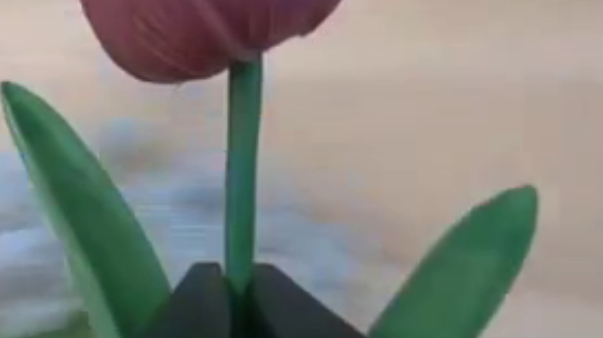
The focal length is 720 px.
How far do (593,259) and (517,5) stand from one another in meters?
0.093

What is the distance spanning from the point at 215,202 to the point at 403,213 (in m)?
0.066

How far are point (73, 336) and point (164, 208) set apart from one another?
2.17 inches

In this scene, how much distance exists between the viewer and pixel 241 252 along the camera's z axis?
103mm

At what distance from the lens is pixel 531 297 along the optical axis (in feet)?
0.819

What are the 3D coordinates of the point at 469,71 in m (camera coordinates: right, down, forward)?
(0.059, -0.035, 0.271)

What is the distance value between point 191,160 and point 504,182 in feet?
0.359

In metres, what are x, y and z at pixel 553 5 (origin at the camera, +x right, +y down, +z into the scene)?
(0.088, -0.058, 0.273)

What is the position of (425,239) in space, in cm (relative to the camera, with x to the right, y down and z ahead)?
(4.1, 2.4, 25.8)

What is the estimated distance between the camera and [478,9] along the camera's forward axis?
27.7 centimetres

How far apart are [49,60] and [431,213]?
0.167m

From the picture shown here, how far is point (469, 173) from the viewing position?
0.859 ft

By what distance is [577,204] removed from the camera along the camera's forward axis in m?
0.256

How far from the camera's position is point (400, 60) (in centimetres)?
27.5

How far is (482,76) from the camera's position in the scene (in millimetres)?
270

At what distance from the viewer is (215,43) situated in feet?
0.298

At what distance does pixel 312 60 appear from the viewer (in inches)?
10.99

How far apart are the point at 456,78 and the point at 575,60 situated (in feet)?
0.130
